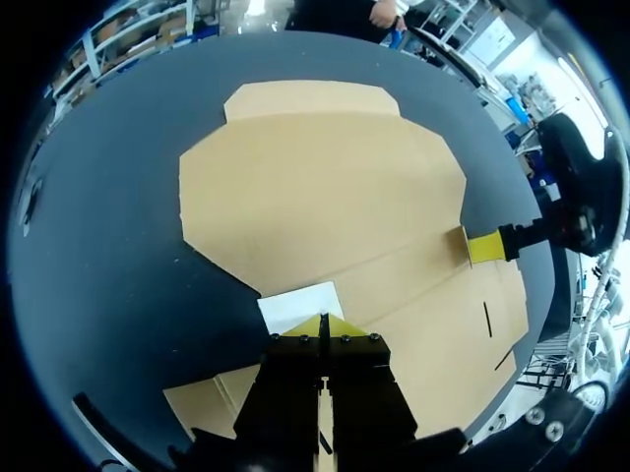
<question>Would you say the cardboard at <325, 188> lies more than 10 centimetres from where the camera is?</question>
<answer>yes</answer>
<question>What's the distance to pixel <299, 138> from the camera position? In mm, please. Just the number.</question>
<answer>153</answer>
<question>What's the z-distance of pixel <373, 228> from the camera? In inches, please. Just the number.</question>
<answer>5.8</answer>
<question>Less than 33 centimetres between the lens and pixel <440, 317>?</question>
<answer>yes</answer>
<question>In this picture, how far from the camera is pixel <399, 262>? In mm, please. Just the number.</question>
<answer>147</answer>
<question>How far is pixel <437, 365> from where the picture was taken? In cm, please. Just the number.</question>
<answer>13.4</answer>
